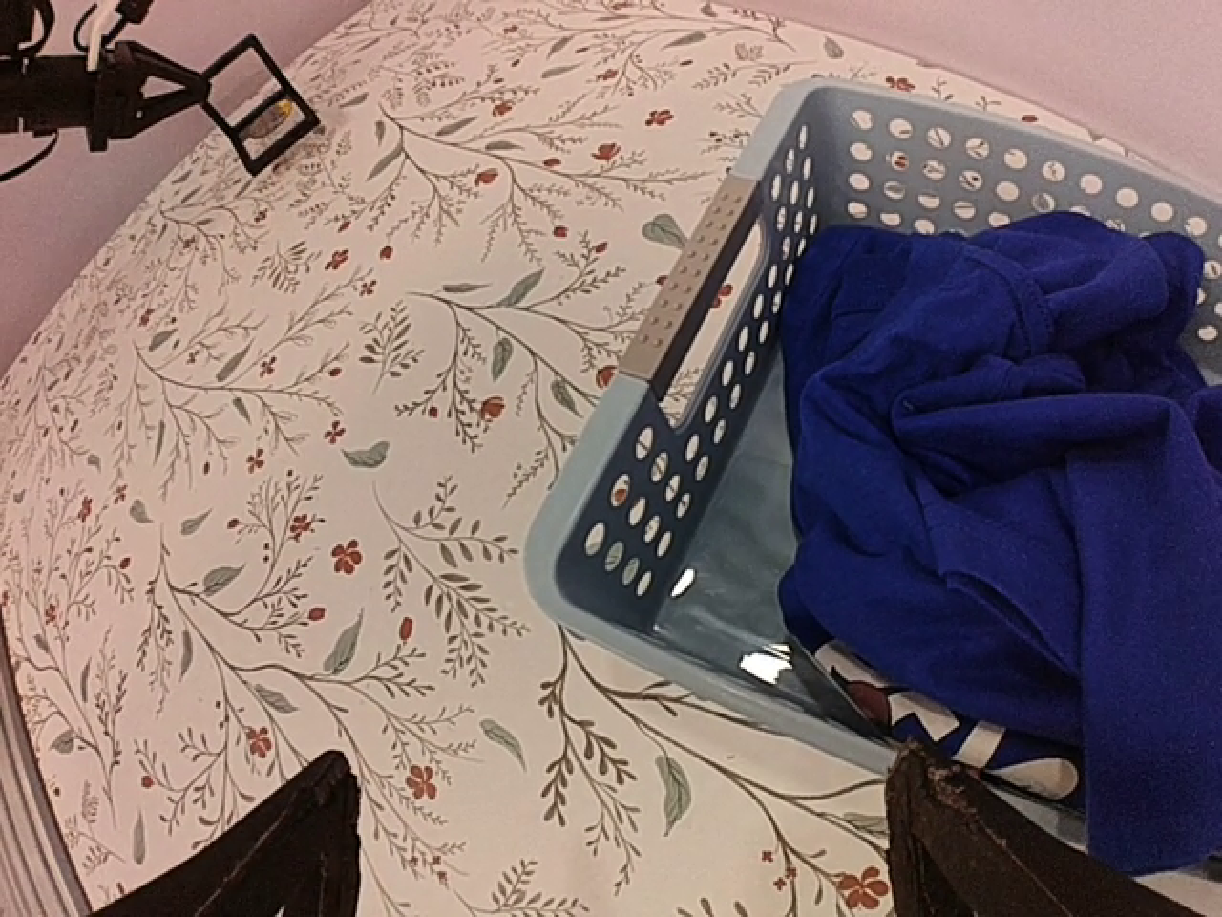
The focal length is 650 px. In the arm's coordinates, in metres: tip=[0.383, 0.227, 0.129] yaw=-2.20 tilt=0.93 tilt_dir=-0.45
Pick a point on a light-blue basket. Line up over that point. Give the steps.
Light-blue basket: at (659, 549)
Where the gripper would land: (709, 769)
Gap right in the picture ≈ -0.009 m
Gap up in the picture ≈ 0.072 m
Picture right, in the arm's axes = (cos(yaw), sin(yaw)) = (cos(-2.20), sin(-2.20)) = (-0.589, -0.808)
Picture up, in the arm's axes = (-sin(yaw), cos(yaw)) = (0.808, -0.589)
Move = gap right · picture right + gap up · picture up = -0.009 · (-0.589, -0.808) + 0.072 · (0.808, -0.589) = (0.063, -0.035) m
Target = tip + move = (0.383, 0.227) + (0.063, -0.035) = (0.446, 0.192) m
Distance to move = √(0.063² + (-0.035)²) = 0.072 m
Lined up before the move (within 0.02 m)? 0.072 ≥ 0.02, so no
